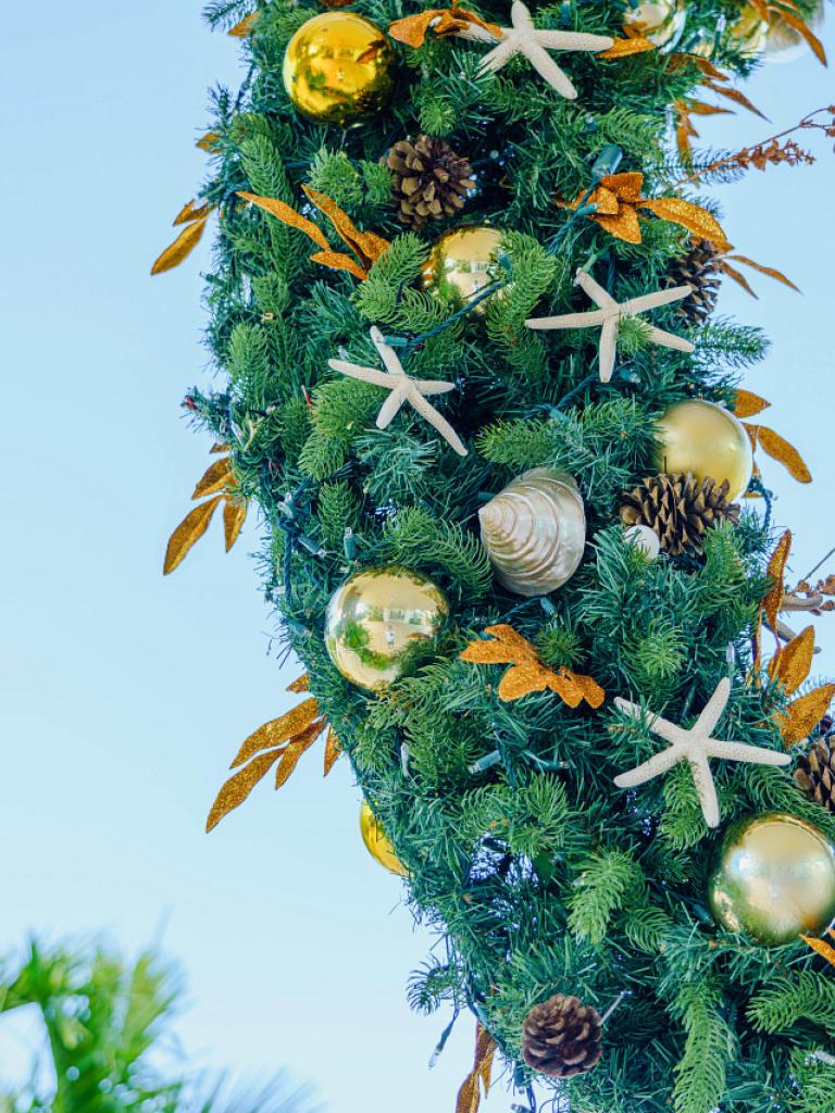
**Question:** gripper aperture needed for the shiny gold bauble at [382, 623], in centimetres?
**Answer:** Around 8.1 centimetres

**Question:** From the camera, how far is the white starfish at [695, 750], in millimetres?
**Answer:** Around 1150 millimetres

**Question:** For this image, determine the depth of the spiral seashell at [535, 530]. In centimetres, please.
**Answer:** Around 118.3 centimetres

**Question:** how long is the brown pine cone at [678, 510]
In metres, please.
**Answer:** Around 0.077 metres

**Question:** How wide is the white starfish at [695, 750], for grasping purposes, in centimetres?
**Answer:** Around 10.3 centimetres

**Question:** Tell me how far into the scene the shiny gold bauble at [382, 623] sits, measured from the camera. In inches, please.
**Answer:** Around 47.2 inches

